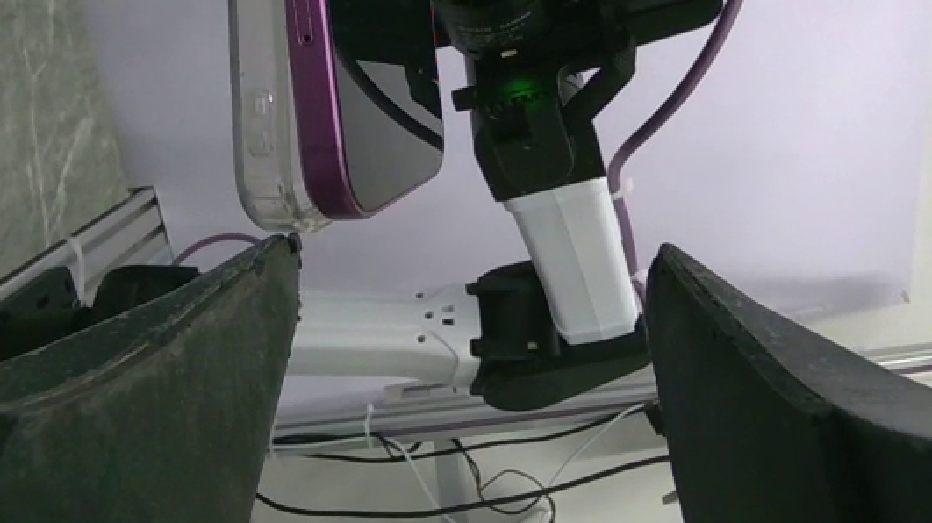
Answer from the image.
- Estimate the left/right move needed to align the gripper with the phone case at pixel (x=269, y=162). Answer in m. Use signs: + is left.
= 0.035
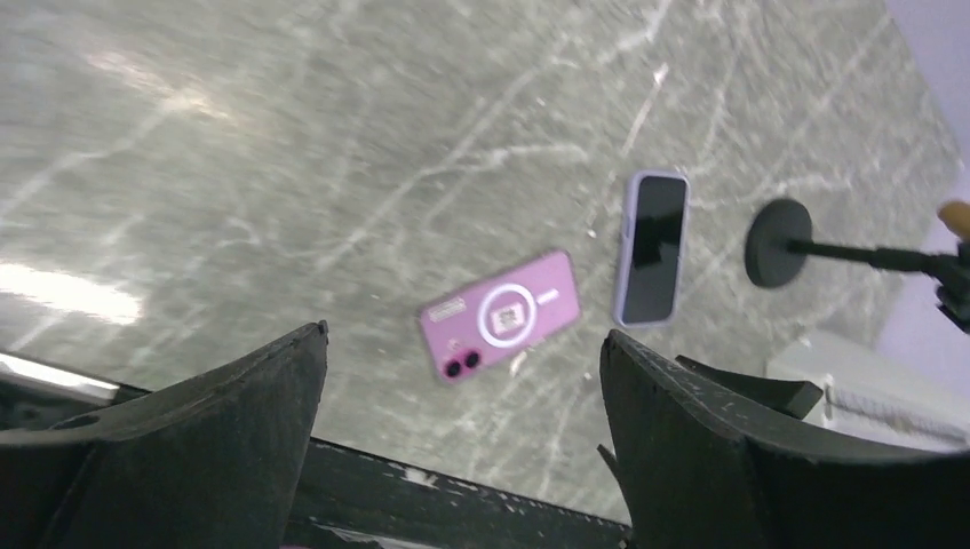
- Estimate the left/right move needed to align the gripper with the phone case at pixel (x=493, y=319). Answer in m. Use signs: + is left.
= -0.013
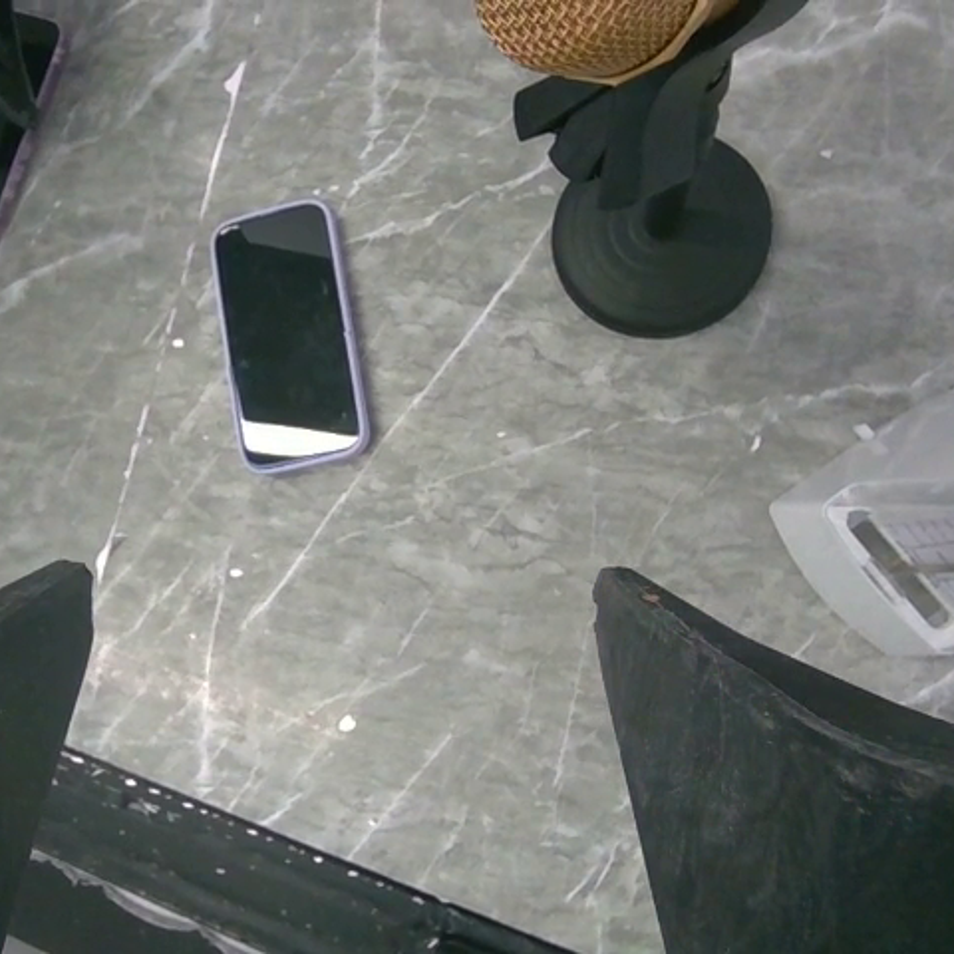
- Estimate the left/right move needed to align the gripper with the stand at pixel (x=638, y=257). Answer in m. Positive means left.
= -0.143
